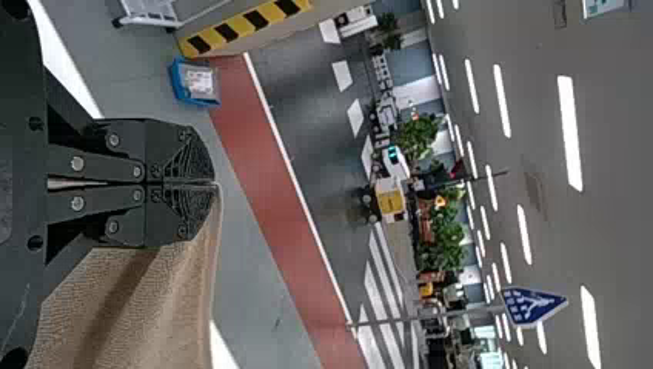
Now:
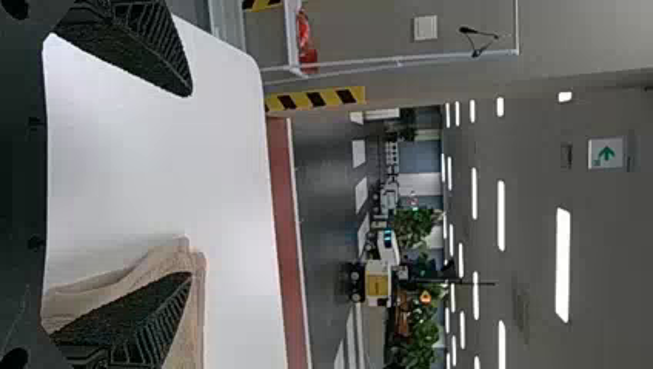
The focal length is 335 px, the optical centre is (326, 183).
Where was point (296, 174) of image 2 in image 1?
[272, 112]
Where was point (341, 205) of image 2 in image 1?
[335, 134]
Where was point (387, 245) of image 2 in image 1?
[393, 161]
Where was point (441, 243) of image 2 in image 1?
[450, 146]
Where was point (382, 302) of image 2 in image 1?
[399, 216]
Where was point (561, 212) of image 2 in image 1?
[562, 80]
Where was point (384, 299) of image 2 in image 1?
[400, 213]
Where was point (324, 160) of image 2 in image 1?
[303, 91]
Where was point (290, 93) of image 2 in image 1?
[225, 20]
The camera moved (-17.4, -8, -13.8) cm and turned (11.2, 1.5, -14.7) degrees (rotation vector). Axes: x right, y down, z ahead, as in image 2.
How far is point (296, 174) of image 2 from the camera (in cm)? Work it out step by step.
Same point in image 1: (272, 112)
Lens distortion: small
With the camera's turn undone = (272, 112) rotated by (-11.2, -1.5, 14.7) degrees = (276, 166)
Disparity in x = 276 - 296 = -20 px
Pixels from centre = 276 - 326 = -50 px
Depth = (focal length * move right - pixels from centre * move ahead) / disparity = (335 * (-17.4) - (-50) * (-13.8)) / (-20) = (-5829 - 690) / (-20) = -6519 / (-20) = 325.9 cm
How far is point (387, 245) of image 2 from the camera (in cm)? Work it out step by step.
Same point in image 1: (393, 161)
Lens distortion: small
With the camera's turn undone = (393, 161) rotated by (-11.2, -1.5, 14.7) degrees = (380, 243)
Disparity in x = 380 - 387 = -7 px, too small to triangulate
Depth: about 755.8 cm
